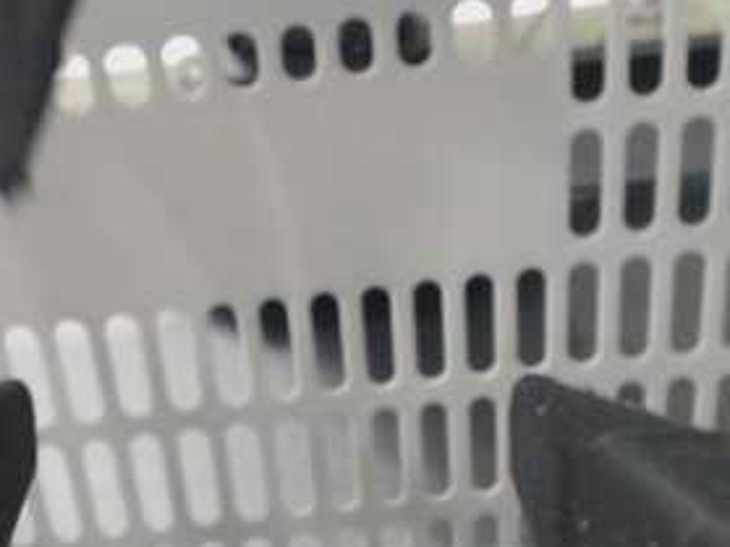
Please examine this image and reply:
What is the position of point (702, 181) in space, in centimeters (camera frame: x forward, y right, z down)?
(41.7, 8.1, -2.2)

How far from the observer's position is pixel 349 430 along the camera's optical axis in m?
0.426

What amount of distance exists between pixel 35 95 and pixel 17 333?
18.9cm

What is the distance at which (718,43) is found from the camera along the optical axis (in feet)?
1.330

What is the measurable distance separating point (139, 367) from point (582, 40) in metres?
0.130

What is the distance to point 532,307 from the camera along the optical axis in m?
0.419

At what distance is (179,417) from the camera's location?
41.7 cm

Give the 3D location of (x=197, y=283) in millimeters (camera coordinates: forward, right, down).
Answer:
(406, -40, 2)

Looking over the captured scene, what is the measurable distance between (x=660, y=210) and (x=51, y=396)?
155 millimetres

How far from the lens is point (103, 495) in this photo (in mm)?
428

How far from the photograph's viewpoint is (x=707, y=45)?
1.330ft

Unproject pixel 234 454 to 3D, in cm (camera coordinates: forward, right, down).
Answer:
(42.3, -3.3, 4.5)

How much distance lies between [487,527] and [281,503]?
0.056m

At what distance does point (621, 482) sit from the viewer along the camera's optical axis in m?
0.122

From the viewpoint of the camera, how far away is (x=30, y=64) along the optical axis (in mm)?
225

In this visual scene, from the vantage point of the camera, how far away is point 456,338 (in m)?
0.418

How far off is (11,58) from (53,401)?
0.650 ft

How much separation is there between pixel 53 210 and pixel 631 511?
293 mm
